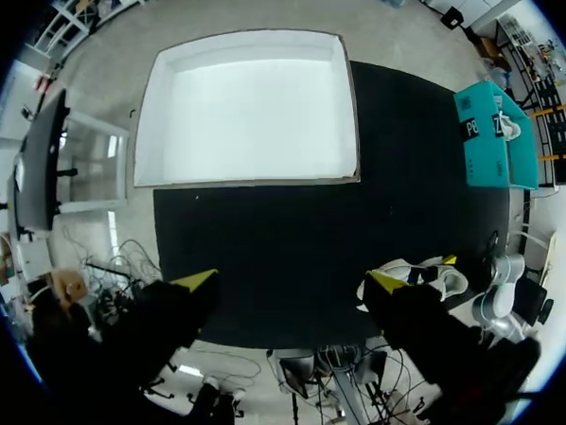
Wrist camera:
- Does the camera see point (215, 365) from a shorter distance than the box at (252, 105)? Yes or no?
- no
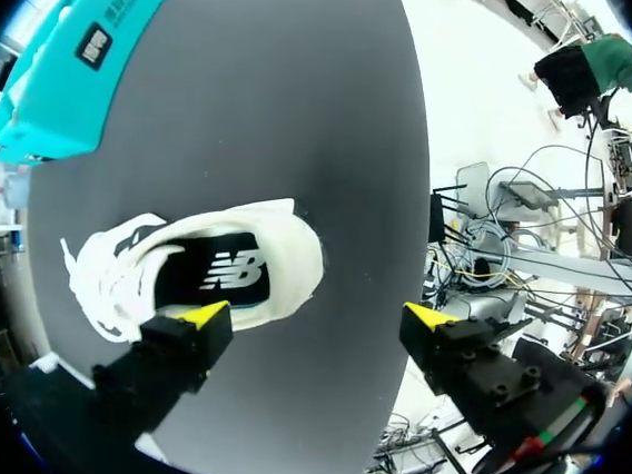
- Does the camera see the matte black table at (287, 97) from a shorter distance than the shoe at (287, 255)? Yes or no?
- no
